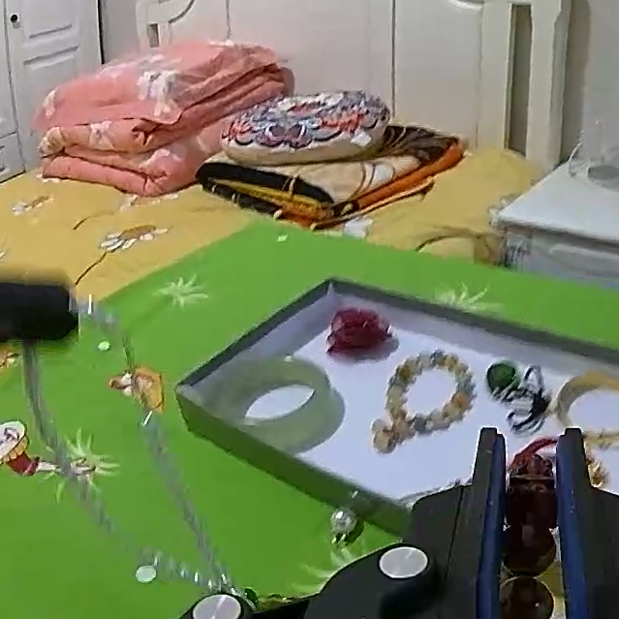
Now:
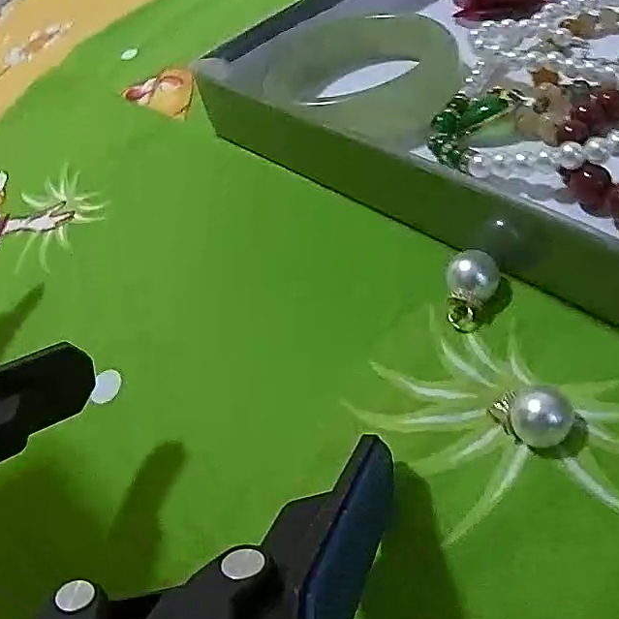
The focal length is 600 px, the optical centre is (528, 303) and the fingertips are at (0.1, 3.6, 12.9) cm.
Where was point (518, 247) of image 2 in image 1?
[366, 506]
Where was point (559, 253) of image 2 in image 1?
[382, 509]
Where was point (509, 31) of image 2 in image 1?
[362, 369]
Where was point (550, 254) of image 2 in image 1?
[381, 509]
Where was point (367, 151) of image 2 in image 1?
[285, 456]
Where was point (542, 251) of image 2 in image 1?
[377, 508]
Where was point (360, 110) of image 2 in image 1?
[280, 430]
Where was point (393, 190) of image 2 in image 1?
[299, 475]
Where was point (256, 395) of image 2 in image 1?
[238, 578]
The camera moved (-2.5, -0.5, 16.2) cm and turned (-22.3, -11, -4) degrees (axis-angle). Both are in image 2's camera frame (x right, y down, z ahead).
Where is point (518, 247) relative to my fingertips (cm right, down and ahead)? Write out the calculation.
Same point in image 1: (366, 506)
Lens distortion: too large to triangulate
Depth ≈ 14.3 cm
Right of the camera = (x − centre x) × depth ÷ focal length = (518 − 528) × 14.3 ÷ 600 = -0.2 cm
Down from the camera = (y − centre y) × depth ÷ focal length = (247 − 303) × 14.3 ÷ 600 = -1.3 cm
From the fingertips = (right, down, depth) − fingertips = (-0.2, -1.3, 14.3) − (0.1, 3.6, 12.9) = (-0.3, -4.9, 1.4) cm
Between the fingers? no
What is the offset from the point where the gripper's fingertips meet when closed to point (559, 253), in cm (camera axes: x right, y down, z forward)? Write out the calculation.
Same point in image 1: (382, 509)
Lens distortion: too large to triangulate
Depth ≈ 13.6 cm
Right of the camera = (x − centre x) × depth ÷ focal length = (559 − 528) × 13.6 ÷ 600 = 0.7 cm
Down from the camera = (y − centre y) × depth ÷ focal length = (253 − 303) × 13.6 ÷ 600 = -1.1 cm
From the fingertips = (right, down, depth) − fingertips = (0.7, -1.1, 13.6) − (0.1, 3.6, 12.9) = (0.6, -4.7, 0.7) cm
Between the fingers? no
